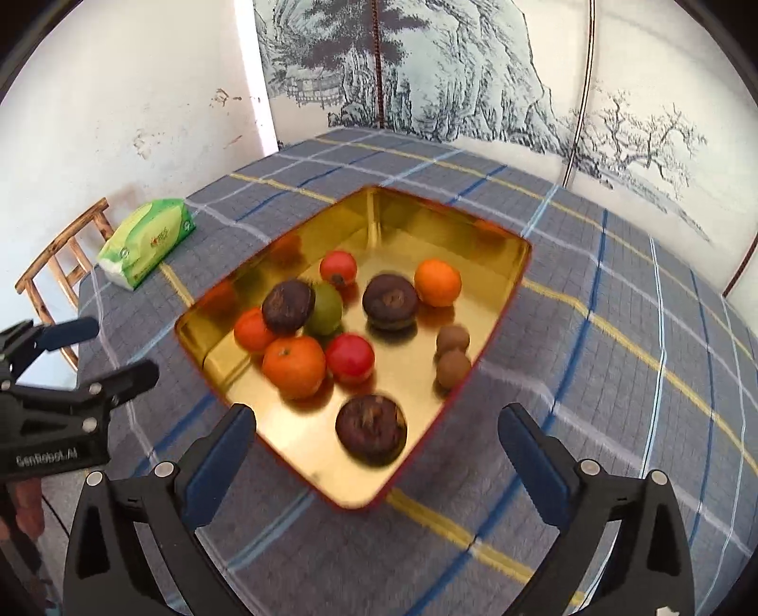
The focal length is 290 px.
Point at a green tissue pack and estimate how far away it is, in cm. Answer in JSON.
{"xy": [140, 242], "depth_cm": 26.2}
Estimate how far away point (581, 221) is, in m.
0.335
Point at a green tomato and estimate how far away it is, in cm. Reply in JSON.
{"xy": [325, 319], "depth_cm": 20.1}
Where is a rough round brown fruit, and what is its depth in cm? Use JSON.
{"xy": [288, 306], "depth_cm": 17.1}
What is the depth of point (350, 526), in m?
0.135
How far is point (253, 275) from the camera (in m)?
0.218
